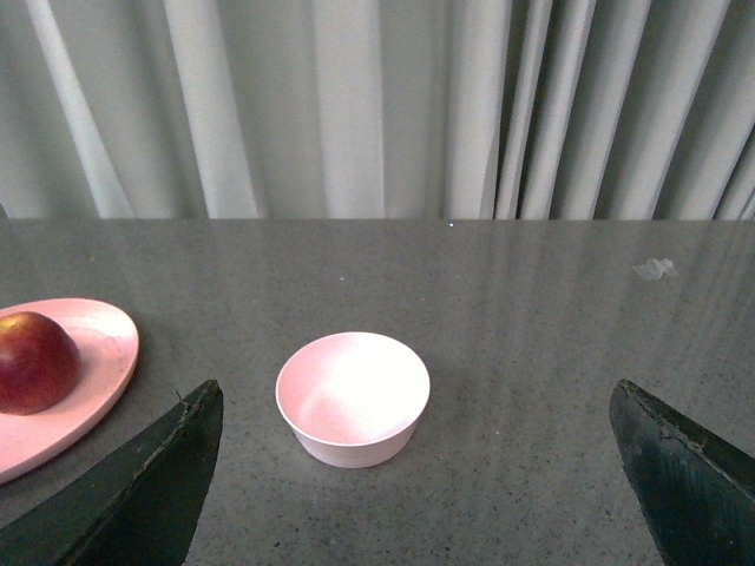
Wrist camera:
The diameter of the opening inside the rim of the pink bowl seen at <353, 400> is 11 cm.
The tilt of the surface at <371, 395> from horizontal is 6°.
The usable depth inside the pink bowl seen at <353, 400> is 4 cm.
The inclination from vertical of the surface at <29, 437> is 89°.
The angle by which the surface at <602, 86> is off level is 84°.
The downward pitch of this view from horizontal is 32°.
